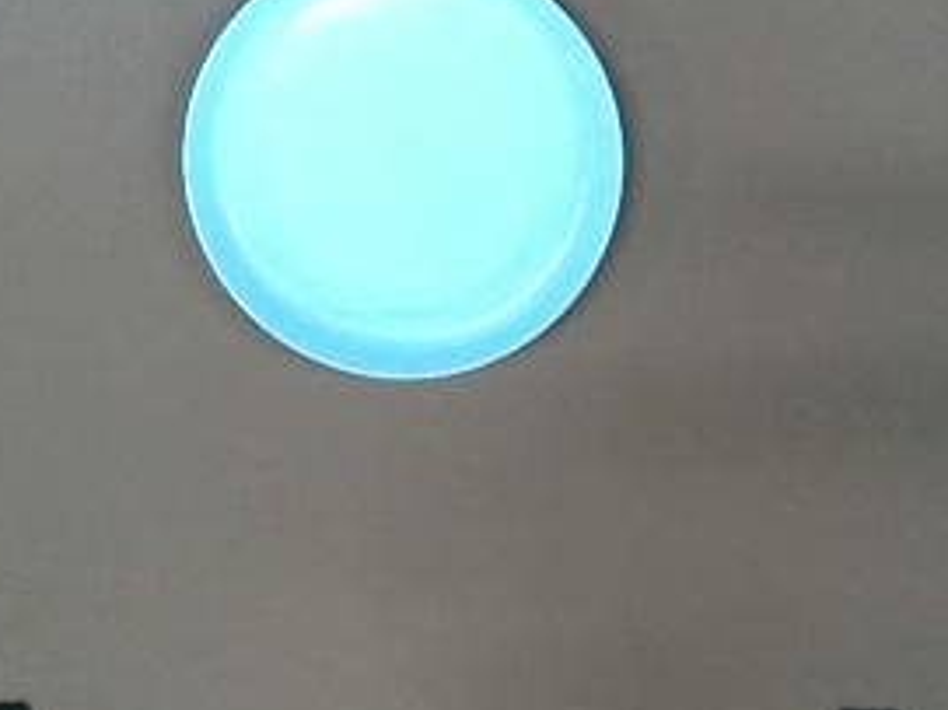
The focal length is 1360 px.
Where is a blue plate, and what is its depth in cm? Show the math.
Position in the image: (404, 152)
Edge pixels: (183, 159), (620, 159)
Size in the image = 620 − 183 = 437 px
Real size ≈ 18.5 cm
Depth = focal length × real size / size in the image = 1360 × 18.5 / 437 = 57.6 cm
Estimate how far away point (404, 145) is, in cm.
58.8
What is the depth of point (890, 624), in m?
0.63
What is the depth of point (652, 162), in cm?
59.3
